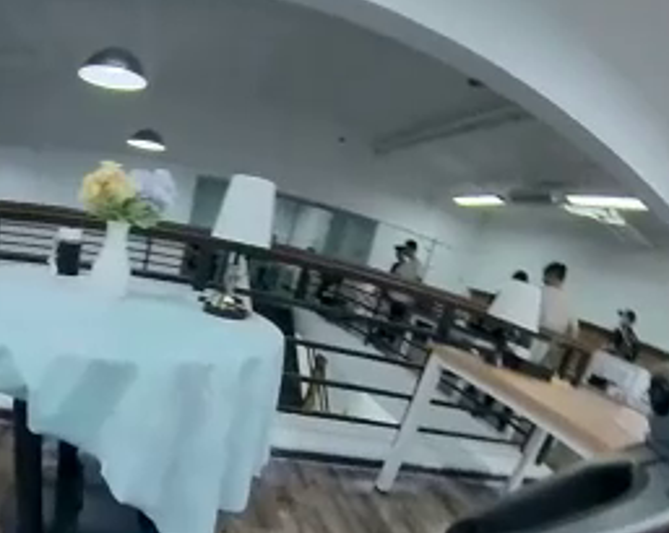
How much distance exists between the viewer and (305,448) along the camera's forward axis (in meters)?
1.769

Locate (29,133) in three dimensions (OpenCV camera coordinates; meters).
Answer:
(-4.122, -2.274, 4.803)

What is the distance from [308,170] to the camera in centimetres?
663.9

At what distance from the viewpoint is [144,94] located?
542.3 centimetres

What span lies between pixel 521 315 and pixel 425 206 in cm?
581.8

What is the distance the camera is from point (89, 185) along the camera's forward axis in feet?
2.745

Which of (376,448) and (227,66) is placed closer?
(376,448)

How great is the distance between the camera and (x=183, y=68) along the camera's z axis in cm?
498.6

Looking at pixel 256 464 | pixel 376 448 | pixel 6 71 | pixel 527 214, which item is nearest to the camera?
pixel 256 464

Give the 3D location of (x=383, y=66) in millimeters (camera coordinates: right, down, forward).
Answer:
(646, -2341, 4862)

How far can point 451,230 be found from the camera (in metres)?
7.515

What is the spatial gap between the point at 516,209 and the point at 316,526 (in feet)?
23.163

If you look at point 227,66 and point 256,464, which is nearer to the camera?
point 256,464

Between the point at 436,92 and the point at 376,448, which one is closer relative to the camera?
the point at 376,448

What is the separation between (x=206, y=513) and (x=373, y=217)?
658.8 centimetres

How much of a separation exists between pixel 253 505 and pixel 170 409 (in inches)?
38.92

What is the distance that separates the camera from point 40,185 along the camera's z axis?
199.12 inches

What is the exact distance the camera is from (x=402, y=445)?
179.2 cm

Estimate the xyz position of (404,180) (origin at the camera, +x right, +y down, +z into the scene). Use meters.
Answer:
(1.184, -1.446, 7.146)

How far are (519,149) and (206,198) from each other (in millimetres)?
4707

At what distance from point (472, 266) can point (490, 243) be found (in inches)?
21.11

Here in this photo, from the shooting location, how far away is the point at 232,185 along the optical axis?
3.521 feet

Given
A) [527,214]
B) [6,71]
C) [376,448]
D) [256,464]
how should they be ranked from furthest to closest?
[527,214] > [6,71] > [376,448] > [256,464]
